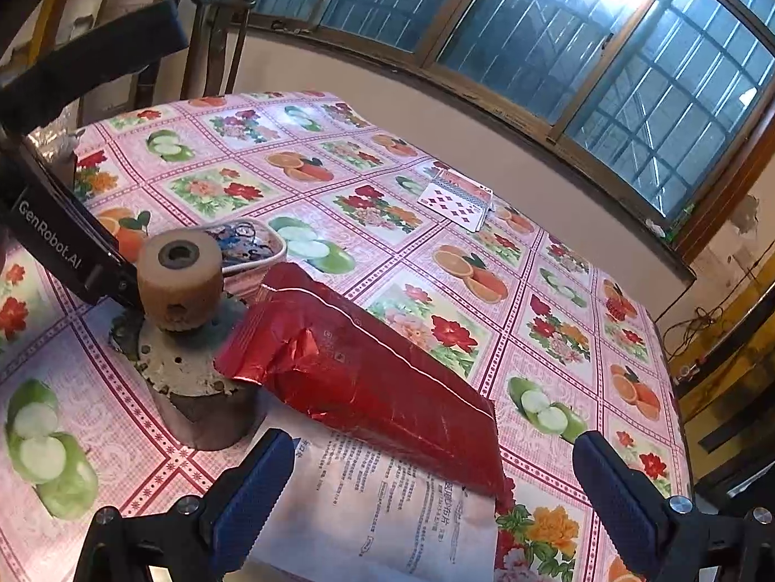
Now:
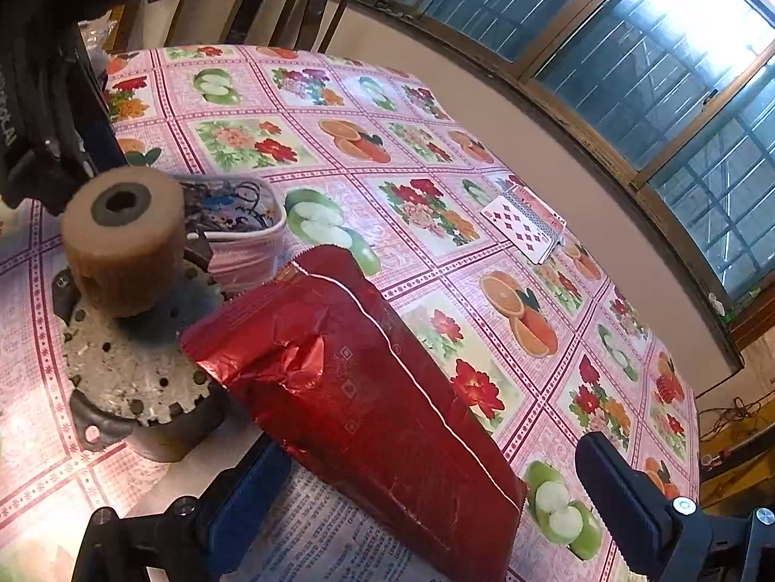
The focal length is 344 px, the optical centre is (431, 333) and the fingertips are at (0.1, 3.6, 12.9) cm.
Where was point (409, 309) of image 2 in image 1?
[387, 288]
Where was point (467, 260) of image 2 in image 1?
[418, 242]
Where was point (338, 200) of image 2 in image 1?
[307, 220]
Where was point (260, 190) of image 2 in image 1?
[254, 226]
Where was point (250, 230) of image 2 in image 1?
[264, 258]
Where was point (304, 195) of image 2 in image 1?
[281, 222]
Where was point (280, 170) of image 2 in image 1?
[254, 206]
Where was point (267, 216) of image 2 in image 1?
[270, 245]
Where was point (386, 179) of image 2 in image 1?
[336, 193]
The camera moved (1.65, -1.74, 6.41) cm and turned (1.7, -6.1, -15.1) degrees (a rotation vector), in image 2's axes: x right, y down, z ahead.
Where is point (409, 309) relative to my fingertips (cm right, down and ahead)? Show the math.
In image 1: (387, 288)
Lens distortion: small
With the camera's turn undone = (387, 288) rotated by (-1.7, 6.1, 15.1) degrees = (435, 293)
Parallax in x = 435 - 409 = 26 px
Pixels from centre = 435 - 431 = 4 px
Depth = (focal length * move right - pixels from centre * move ahead) / parallax = (344 * 1.65 - 4 * 6.41) / 26 = (567.6 - 25.64) / 26 = 541.96 / 26 = 20.8 cm
Right of the camera = (x - centre x) * depth / focal length = (409 - 431) * 20.8 / 344 = -1.3 cm
Down from the camera = (y - centre y) * depth / focal length = (309 - 333) * 20.8 / 344 = -1.5 cm
From the fingertips = (right, down, depth) - fingertips = (-1.3, -1.5, 20.8) - (0.1, 3.6, 12.9) = (-1.4, -5.1, 7.9) cm
Between the fingers? no
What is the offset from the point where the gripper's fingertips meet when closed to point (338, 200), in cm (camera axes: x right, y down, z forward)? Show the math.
In image 1: (307, 220)
Lens distortion: small
With the camera's turn undone = (307, 220) rotated by (-1.7, 6.1, 15.1) degrees = (378, 211)
Parallax in x = 378 - 338 = 40 px
Pixels from centre = 378 - 431 = -53 px
Depth = (focal length * move right - pixels from centre * move ahead) / parallax = (344 * 1.65 - (-53) * 6.41) / 40 = (567.6 - (-339.73)) / 40 = 907.33 / 40 = 22.7 cm
Right of the camera ≈ -6.7 cm
Down from the camera ≈ -9.5 cm
From the fingertips = (right, down, depth) - fingertips = (-6.7, -9.5, 22.7) - (0.1, 3.6, 12.9) = (-6.8, -13.1, 9.8) cm
Between the fingers? no
